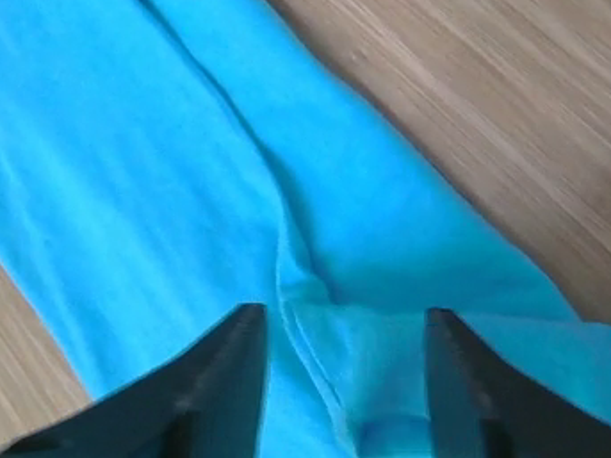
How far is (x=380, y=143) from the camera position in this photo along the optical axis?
8.82 inches

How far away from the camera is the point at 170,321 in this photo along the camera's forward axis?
27.3 centimetres

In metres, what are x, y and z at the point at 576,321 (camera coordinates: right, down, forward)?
(0.076, 0.026, 0.190)

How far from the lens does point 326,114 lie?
0.234 m

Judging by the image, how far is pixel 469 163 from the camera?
21.1 cm

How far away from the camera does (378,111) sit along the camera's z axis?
226 millimetres

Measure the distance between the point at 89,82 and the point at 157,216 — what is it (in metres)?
0.066

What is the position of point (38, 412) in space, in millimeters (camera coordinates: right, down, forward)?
(-122, 84, 328)

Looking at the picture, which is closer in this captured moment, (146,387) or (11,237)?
(146,387)

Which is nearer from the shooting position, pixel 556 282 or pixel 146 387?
pixel 146 387

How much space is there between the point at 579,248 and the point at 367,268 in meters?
0.067

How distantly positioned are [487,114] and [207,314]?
0.122 metres

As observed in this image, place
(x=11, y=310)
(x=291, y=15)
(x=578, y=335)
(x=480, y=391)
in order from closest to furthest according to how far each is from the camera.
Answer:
1. (x=480, y=391)
2. (x=578, y=335)
3. (x=291, y=15)
4. (x=11, y=310)

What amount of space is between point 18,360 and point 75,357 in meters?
0.058

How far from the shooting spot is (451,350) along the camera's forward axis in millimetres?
111

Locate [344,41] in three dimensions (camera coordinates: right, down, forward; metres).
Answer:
(0.013, -0.062, 0.232)

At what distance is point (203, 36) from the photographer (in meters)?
0.260

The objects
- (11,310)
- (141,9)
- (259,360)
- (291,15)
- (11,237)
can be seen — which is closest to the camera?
(259,360)

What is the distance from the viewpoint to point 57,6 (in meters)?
0.298

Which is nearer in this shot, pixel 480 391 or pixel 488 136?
pixel 480 391

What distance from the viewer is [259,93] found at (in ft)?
0.815

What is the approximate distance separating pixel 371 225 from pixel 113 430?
15.5 centimetres

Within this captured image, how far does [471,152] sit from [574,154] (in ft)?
0.101
